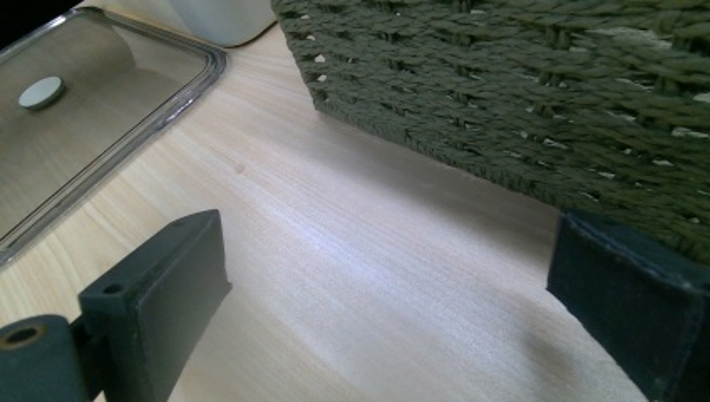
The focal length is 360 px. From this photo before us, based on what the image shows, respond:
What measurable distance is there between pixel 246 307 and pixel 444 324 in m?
0.08

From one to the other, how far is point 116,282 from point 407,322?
3.60 inches

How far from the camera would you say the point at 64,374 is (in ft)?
0.17

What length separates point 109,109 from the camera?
0.855 ft

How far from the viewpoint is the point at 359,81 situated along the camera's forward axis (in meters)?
0.16

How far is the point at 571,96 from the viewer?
3.91 inches

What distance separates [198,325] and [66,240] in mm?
165

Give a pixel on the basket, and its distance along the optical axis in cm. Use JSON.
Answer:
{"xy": [543, 92], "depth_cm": 10.4}

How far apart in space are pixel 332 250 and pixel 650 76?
11.3cm

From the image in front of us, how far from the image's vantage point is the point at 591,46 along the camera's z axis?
0.286 ft

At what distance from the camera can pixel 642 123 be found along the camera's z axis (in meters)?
0.09

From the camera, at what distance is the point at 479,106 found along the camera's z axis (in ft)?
0.41

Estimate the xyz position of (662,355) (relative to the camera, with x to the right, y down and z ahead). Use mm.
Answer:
(55, 28, 64)

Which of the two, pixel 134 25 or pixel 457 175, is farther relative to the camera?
pixel 134 25

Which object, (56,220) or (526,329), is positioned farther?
(56,220)

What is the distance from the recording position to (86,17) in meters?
0.38

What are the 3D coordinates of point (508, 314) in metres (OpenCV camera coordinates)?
(0.051, 0.037, 0.119)
